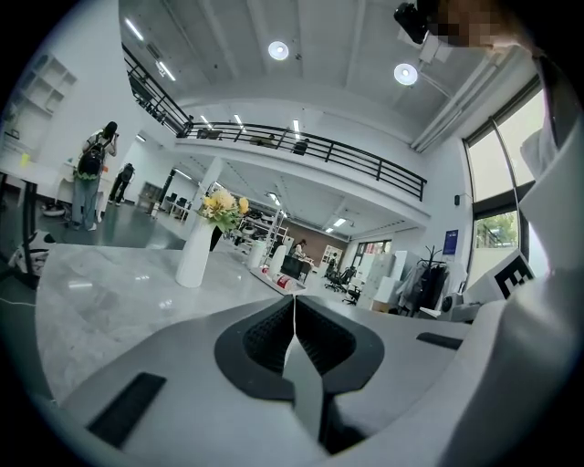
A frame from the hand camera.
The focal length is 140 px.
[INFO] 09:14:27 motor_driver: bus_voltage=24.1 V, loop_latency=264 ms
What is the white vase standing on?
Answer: A marbled grey tabletop.
So how far away from us is the vase at (x=193, y=253) in this picture in m?
Answer: 0.39 m.
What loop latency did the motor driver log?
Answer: The logged loop latency was 264 ms.
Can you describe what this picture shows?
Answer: A wide fisheye view from a gripper shows a white vase of flowers on a marbled table in a large, bright workspace with an upper railing, large windows and a few people in the background.
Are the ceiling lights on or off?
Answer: They are on.
